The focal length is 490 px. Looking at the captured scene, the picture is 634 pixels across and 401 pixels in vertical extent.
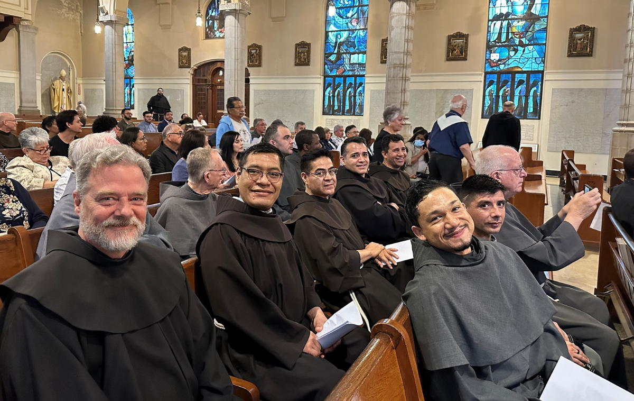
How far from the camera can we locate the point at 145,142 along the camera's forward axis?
223 inches

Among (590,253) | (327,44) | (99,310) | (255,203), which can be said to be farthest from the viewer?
(327,44)

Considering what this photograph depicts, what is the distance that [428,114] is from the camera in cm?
1442

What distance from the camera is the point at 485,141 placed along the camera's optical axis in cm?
834

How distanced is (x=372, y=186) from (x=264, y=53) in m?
13.3

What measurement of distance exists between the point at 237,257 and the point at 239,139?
9.50 ft

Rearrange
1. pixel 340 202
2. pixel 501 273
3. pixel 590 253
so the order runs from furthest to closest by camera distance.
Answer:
pixel 590 253 > pixel 340 202 > pixel 501 273

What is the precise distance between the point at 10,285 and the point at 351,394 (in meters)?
0.98

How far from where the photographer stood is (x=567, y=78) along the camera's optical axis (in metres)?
12.8

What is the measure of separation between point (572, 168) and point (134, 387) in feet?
29.6

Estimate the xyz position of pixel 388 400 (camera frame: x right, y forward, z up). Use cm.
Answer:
(22, 149, -61)

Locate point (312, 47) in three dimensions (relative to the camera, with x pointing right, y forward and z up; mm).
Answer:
(-146, 15758, 4956)

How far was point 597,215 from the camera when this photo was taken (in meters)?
4.11

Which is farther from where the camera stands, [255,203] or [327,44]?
[327,44]

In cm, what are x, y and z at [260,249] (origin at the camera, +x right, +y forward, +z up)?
(-28, 236, -24)

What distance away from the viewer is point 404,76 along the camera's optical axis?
1142 centimetres

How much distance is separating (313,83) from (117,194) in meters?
14.8

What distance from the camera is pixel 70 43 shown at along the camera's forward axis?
791 inches

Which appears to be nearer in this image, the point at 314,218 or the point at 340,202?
the point at 314,218

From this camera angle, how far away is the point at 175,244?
10.0 feet

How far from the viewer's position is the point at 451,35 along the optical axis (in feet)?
45.4

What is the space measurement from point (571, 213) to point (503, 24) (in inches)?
476

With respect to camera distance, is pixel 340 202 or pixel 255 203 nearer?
pixel 255 203
